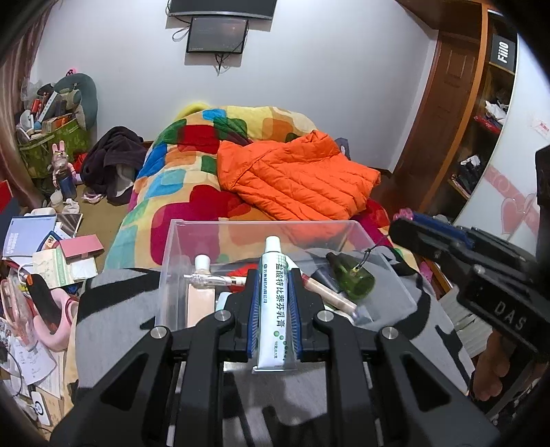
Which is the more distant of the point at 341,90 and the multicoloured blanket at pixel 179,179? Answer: I'd go with the point at 341,90.
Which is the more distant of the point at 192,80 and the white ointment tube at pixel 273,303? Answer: I'd go with the point at 192,80.
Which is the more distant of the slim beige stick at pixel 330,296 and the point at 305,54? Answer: I'd go with the point at 305,54.
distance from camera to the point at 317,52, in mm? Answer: It's roughly 1246 mm from the lens.
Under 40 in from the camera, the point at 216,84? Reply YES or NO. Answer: NO
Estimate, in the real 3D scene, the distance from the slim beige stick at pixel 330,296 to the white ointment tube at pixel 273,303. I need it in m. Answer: Roughly 0.154 m.
